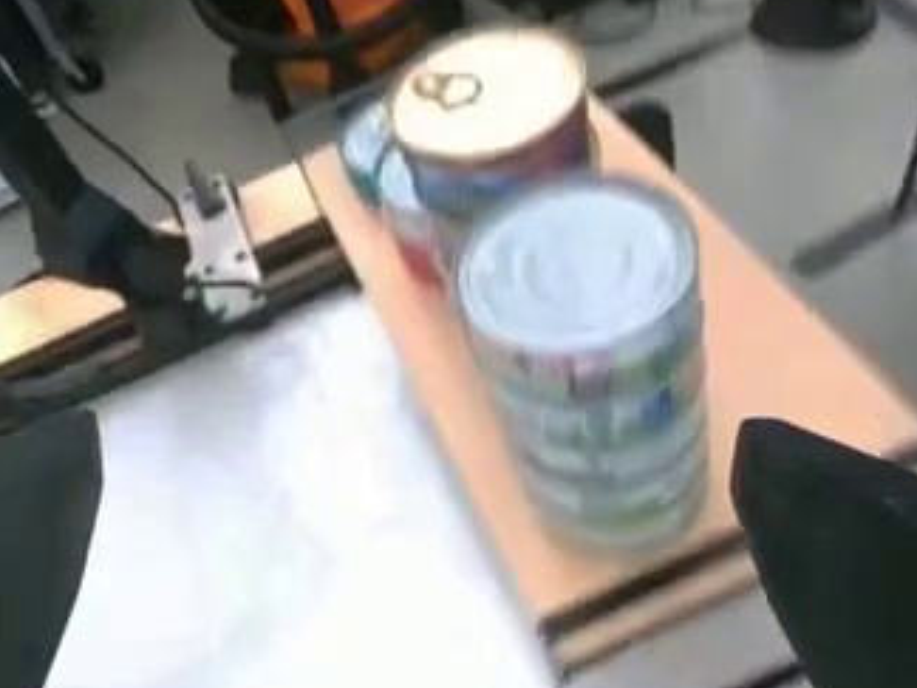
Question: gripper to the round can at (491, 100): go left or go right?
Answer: Hmm, right.

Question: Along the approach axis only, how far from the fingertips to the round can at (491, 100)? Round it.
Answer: 30 centimeters more.

